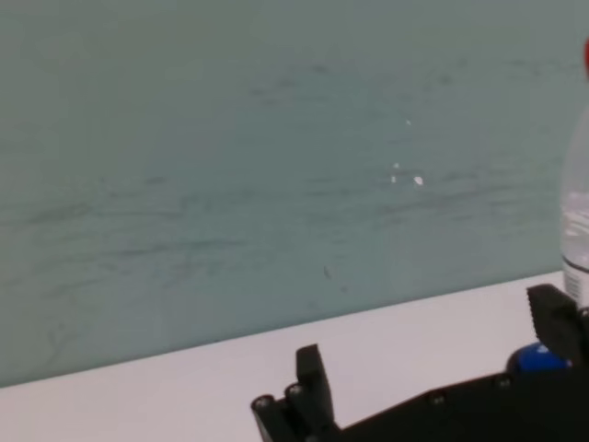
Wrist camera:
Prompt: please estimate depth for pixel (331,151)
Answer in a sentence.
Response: Its depth is about 20.7 in.

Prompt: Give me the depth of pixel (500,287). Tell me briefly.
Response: Approximately 23.0 in.

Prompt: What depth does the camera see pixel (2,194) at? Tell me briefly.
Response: 18.4 in from the camera.

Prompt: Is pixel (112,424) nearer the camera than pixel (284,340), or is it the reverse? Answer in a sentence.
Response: It's pixel (112,424).

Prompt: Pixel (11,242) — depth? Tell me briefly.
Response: About 18.8 in.

